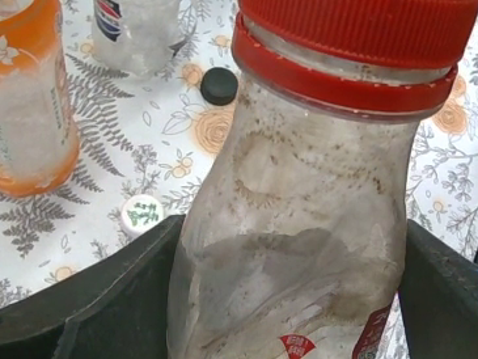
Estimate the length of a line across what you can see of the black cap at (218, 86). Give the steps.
Actual span ≈ 3.2 cm
Endpoints: (213, 104), (225, 68)
Apparent span = sqrt((225 - 213)^2 + (104 - 68)^2) = 38 px
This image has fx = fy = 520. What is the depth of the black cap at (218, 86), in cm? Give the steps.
Depth = focal length * actual span / apparent span = 520 * 3.2 / 38 = 43.8 cm
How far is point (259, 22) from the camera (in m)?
0.08
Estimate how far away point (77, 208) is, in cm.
35.0
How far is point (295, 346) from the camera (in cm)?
11.0
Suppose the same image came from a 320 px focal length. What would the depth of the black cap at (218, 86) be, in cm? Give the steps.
Depth = focal length * actual span / apparent span = 320 * 3.2 / 38 = 26.9 cm
